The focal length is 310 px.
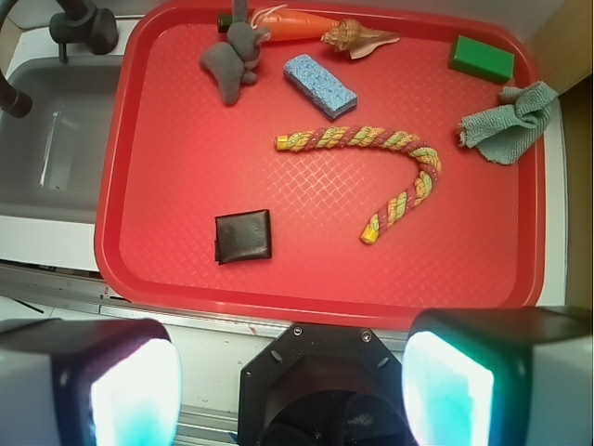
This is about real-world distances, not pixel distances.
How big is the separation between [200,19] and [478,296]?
0.391m

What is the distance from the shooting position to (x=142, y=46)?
303 mm

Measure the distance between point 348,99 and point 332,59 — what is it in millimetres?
57

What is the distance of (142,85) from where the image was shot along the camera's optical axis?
30.4 centimetres

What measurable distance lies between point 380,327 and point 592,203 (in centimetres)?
24.3

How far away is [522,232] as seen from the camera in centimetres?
27.7

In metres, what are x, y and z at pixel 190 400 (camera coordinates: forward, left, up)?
(0.281, 0.086, -0.163)

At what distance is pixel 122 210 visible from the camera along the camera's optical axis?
0.292 m

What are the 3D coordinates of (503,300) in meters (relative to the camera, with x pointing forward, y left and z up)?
(0.276, -0.209, -0.069)

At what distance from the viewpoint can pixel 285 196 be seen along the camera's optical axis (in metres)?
0.290

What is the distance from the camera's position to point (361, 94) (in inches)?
11.69

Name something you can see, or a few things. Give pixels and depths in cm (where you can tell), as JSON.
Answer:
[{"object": "grey cloth", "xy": [507, 121], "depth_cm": 24.8}, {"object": "black box", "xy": [244, 237], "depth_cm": 26.4}, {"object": "shell", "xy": [356, 40], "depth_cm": 28.3}, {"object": "carrot", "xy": [294, 25], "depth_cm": 28.9}, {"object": "striped rope", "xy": [425, 184]}, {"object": "green block", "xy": [480, 59], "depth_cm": 28.5}]

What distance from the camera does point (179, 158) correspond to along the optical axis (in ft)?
0.973

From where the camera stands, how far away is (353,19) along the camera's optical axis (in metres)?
0.295

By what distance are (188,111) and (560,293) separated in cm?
40.8
